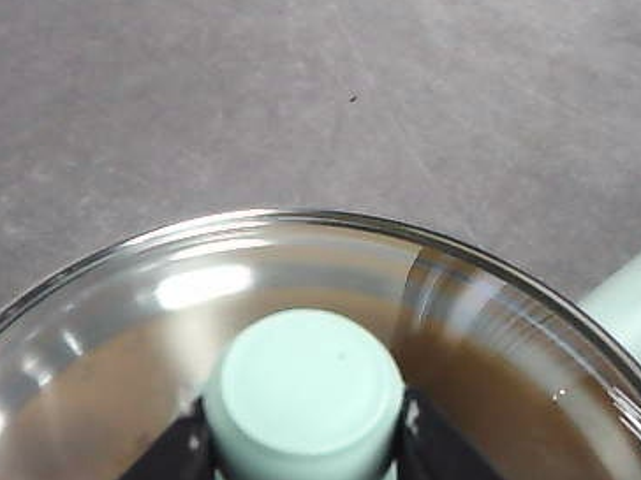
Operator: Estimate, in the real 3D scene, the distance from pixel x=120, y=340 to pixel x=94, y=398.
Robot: 0.014 metres
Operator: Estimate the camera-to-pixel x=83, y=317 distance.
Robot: 0.184 metres
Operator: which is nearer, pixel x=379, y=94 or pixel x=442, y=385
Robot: Pixel x=442, y=385
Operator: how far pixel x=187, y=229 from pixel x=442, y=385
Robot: 0.072 metres
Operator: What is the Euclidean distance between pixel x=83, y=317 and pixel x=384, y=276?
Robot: 0.073 metres
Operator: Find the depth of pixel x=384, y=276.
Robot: 0.200 metres
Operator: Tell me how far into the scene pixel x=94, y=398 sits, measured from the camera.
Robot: 0.181 metres
